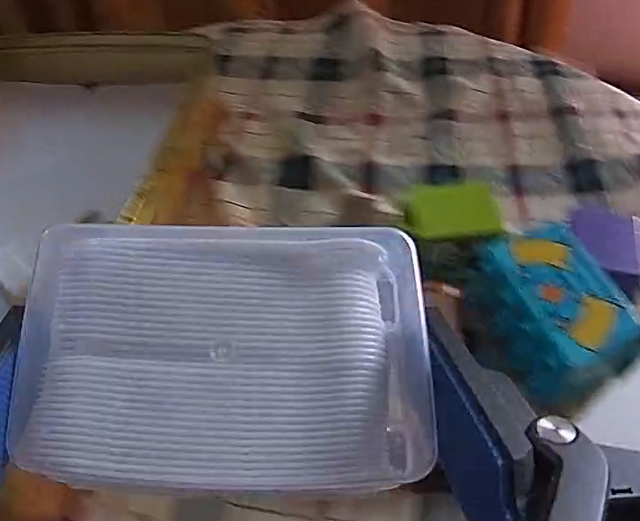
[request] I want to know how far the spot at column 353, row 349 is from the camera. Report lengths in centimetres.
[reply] Roughly 10.2 cm from the viewpoint.
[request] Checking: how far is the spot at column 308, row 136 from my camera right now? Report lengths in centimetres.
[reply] Maybe 32.1 cm.
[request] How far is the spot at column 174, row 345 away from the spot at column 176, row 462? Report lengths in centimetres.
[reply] They're about 2.2 cm apart.
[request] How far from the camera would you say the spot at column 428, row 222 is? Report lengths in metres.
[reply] That's 0.229 m.
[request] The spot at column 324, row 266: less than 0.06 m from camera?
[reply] No
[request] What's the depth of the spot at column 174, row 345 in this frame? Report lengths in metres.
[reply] Looks like 0.099 m.
